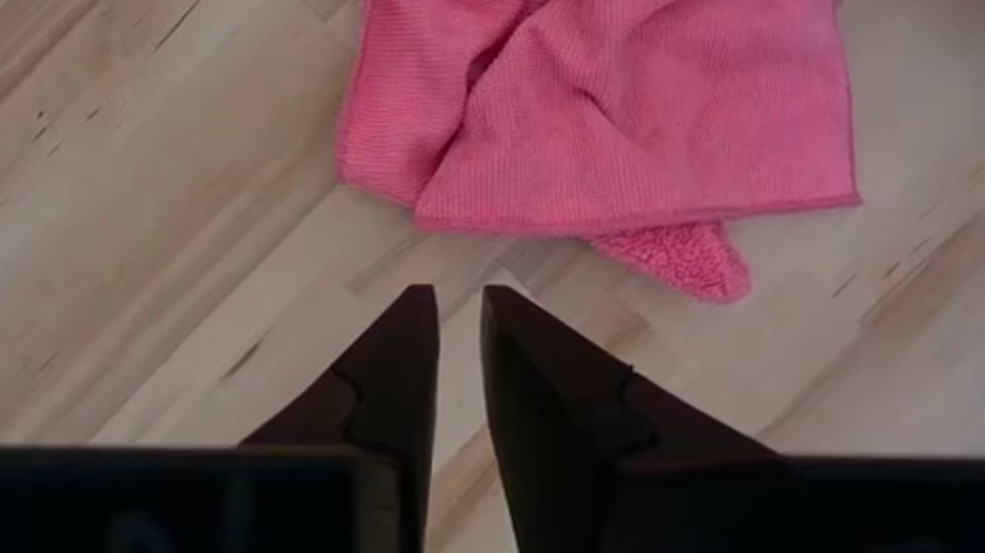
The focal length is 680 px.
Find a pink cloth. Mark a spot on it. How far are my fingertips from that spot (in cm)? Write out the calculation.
Where the fingertips would meet: at (466, 325), depth ~ 11.0 cm
Pink cloth: at (599, 92), depth ~ 24.6 cm
Forward = object depth - fingertip depth = 24.6 - 11.0 = 13.6 cm
Right of the fingertips ~ 6.2 cm
Down from the fingertips ~ -6.1 cm
Total distance = sqrt(forward**2 + right**2 + down**2) = sqrt(13.6**2 + 6.2**2 + (-6.1)**2) = 16.1 cm
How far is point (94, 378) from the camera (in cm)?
27.1
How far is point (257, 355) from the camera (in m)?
0.276
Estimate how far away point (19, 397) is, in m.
0.269
